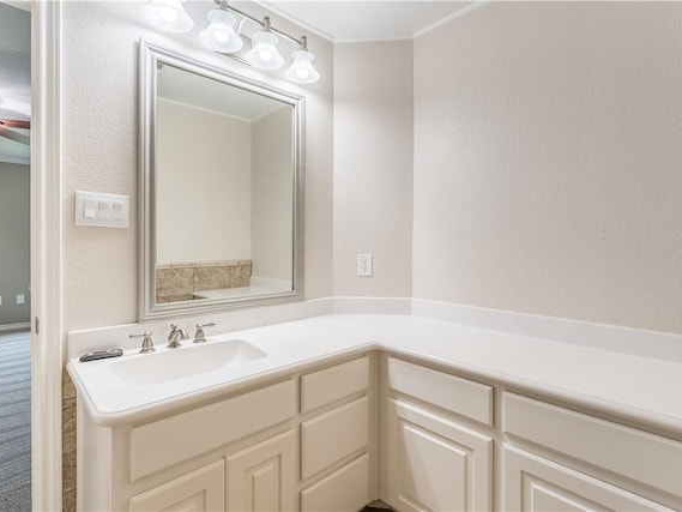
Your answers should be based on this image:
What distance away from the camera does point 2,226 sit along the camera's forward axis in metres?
4.58

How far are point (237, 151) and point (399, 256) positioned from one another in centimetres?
97

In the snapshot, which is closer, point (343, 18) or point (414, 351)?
point (414, 351)

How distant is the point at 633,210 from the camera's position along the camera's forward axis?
1.22 meters

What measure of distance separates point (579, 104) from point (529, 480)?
1.31 meters

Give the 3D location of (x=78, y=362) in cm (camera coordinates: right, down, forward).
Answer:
(-83, 34, 109)

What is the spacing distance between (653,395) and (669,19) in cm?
119

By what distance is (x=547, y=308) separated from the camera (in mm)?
1433

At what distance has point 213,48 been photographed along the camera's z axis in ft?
4.59

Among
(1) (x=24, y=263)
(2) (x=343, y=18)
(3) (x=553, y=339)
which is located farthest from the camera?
(1) (x=24, y=263)

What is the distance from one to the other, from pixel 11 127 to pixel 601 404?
15.4ft

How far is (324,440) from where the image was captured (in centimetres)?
123

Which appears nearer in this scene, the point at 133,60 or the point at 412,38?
the point at 133,60

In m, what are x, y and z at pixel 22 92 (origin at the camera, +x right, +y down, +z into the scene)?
(-2.28, -1.16, 2.47)

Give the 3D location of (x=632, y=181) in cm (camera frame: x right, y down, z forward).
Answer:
(100, -26, 122)

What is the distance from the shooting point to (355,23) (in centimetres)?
177

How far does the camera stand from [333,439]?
1.26 metres

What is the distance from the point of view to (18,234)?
15.4ft

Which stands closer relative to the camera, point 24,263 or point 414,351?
point 414,351

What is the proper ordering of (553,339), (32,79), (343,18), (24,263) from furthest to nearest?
(24,263) → (343,18) → (553,339) → (32,79)

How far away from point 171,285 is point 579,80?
1752 millimetres

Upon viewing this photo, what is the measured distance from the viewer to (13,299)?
4.71 metres

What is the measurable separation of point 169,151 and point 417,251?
4.11ft
